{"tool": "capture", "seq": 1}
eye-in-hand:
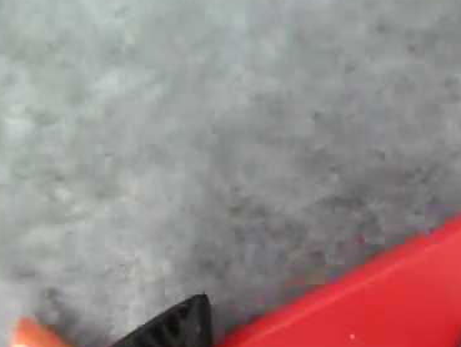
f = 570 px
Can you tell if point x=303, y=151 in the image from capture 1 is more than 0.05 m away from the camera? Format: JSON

{"answer": true}

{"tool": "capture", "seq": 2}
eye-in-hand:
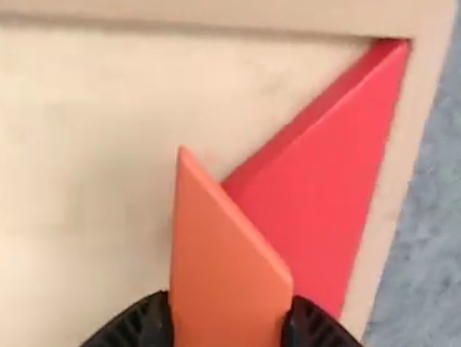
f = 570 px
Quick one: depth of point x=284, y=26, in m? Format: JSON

{"answer_m": 0.129}

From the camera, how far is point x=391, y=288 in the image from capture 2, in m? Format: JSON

{"answer_m": 0.201}

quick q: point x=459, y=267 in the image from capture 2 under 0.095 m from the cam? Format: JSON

{"answer": false}

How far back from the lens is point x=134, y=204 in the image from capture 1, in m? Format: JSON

{"answer_m": 0.115}

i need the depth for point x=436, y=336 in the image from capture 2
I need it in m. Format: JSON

{"answer_m": 0.222}

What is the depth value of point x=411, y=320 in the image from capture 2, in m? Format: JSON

{"answer_m": 0.213}

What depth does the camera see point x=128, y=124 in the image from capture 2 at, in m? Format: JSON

{"answer_m": 0.131}

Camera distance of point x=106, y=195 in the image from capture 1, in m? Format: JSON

{"answer_m": 0.115}

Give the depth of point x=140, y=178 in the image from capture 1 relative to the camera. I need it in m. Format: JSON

{"answer_m": 0.115}

